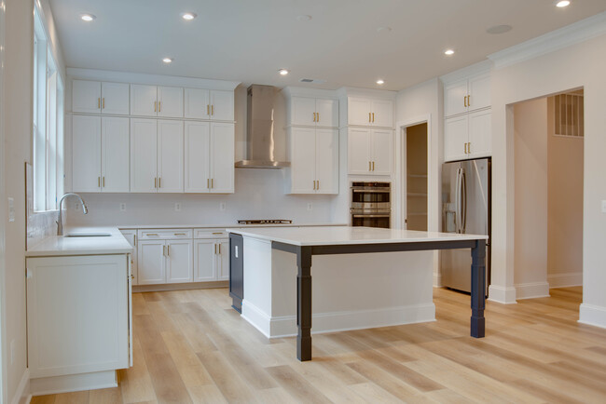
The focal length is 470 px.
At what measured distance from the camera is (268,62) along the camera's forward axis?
218 inches

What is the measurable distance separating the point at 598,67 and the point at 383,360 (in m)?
3.26

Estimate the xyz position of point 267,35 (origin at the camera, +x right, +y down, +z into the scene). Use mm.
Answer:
(-353, -1638, 4645)

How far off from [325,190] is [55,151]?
11.7 ft

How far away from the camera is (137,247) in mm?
5789

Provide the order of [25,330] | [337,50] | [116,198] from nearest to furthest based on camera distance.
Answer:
[25,330]
[337,50]
[116,198]

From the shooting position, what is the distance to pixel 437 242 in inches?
146

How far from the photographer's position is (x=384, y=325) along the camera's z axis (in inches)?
165

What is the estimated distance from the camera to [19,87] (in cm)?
258

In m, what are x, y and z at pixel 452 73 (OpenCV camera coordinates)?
(1.87, -1.62, 5.90)

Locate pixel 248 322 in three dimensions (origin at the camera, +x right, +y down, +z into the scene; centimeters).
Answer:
(-50, 110, 430)

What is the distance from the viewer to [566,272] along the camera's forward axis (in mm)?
6168

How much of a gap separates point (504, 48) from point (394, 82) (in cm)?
164

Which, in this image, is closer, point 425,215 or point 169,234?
point 169,234

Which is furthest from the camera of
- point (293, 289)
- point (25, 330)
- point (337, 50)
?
point (337, 50)

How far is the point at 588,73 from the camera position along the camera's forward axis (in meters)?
4.32

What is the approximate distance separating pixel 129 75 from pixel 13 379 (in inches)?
178

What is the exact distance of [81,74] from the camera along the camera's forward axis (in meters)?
5.79

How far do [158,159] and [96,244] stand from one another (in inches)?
124

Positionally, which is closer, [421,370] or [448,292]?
[421,370]

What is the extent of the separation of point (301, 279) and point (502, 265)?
2.95 m

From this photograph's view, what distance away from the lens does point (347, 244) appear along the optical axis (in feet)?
11.1
